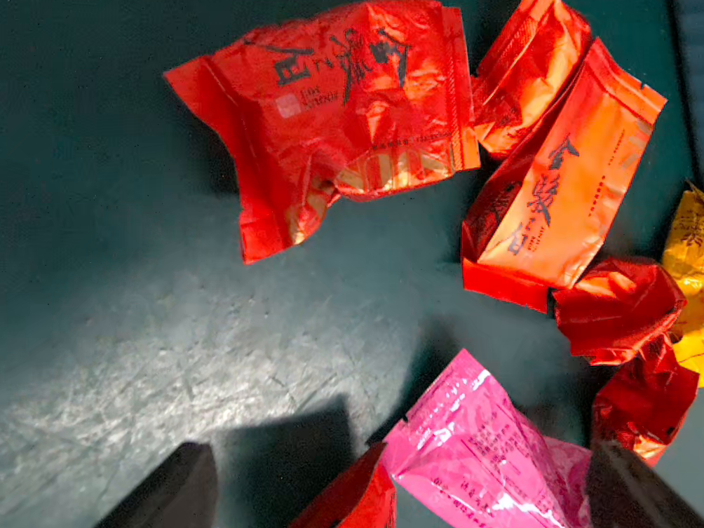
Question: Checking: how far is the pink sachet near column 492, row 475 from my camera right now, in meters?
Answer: Around 0.184 m

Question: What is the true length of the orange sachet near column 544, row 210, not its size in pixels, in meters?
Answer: Around 0.099 m

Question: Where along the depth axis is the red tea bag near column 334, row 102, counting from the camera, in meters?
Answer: Around 0.129 m

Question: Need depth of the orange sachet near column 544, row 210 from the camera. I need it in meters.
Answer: Around 0.179 m

